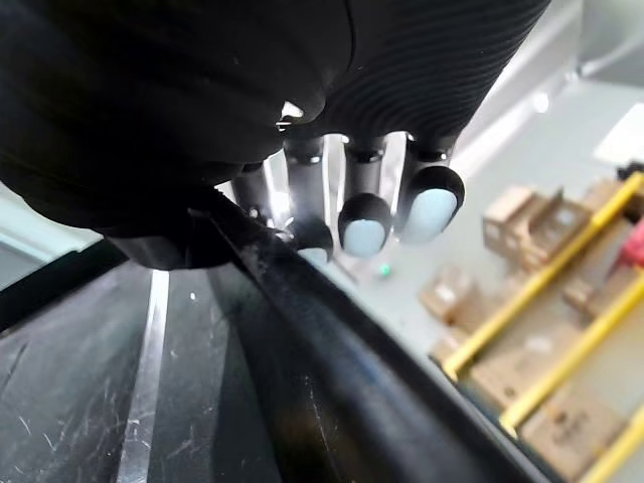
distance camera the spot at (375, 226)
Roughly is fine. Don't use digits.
twelve centimetres
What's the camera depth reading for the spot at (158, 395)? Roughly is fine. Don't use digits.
eight centimetres
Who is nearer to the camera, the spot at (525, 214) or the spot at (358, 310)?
the spot at (358, 310)
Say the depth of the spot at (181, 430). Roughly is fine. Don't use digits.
seven centimetres
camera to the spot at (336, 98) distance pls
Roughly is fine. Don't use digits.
eight centimetres
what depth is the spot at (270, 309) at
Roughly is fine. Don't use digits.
six centimetres
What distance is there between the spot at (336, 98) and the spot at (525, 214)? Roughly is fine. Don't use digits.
one hundred fifty-three centimetres
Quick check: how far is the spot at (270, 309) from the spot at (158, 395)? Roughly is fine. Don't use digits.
four centimetres
